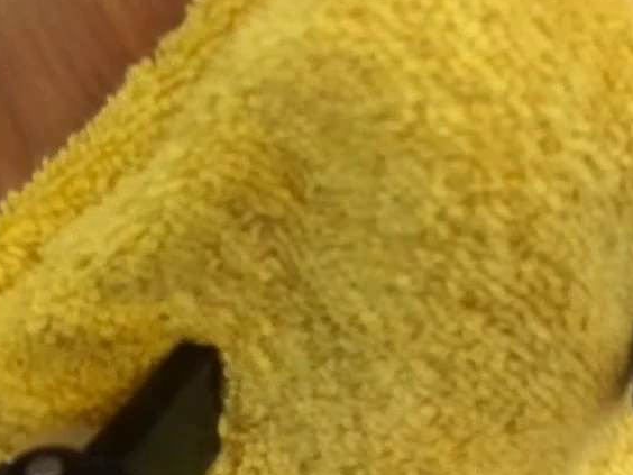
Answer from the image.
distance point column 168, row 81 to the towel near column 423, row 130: 4.4 centimeters
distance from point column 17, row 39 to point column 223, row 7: 3.8 centimeters
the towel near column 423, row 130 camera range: 13.8 centimeters
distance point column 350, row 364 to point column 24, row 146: 7.2 centimeters
